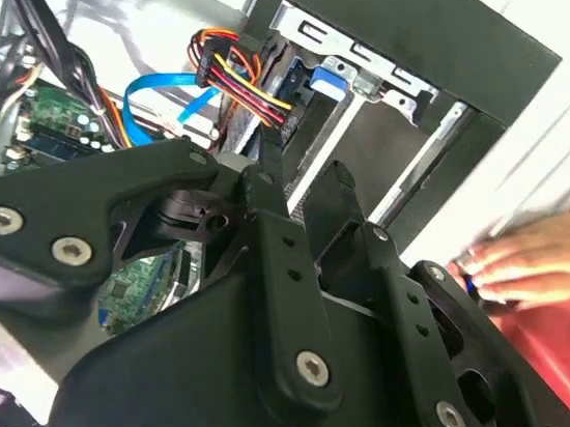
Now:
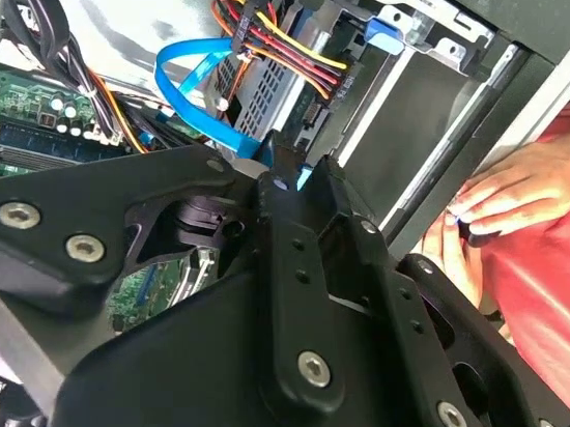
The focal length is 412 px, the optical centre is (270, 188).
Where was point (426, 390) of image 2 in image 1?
on the gripper
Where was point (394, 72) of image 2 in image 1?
[345, 117]
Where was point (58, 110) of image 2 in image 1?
[84, 124]
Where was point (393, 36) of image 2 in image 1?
[335, 84]
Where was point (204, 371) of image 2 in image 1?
on the gripper
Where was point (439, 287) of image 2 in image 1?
on the gripper
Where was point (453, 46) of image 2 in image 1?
[402, 98]
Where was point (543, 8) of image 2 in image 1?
[484, 70]
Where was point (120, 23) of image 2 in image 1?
[146, 55]
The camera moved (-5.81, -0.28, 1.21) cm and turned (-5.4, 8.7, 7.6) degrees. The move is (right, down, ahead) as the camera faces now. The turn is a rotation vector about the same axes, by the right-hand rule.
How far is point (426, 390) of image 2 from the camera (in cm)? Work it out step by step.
In image 1: it moves with the camera, so can't triangulate
Depth ≈ 7.0 cm
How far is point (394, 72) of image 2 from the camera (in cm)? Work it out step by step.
In image 1: (345, 117)
Lens distortion: small
Corrected for the turn = (345, 117) rotated by (5.4, -8.7, -7.6) degrees = (270, 72)
Parallax in x = 270 - 394 = -124 px
Pixels from centre = 270 - 270 = 0 px
Depth = (focal length * move right - pixels from centre * move ahead) / parallax = (412 * (-5.81) - 0 * 1.21) / (-124) = (-2393.72 - 0) / (-124) = -2393.72 / (-124) = 19.3 cm
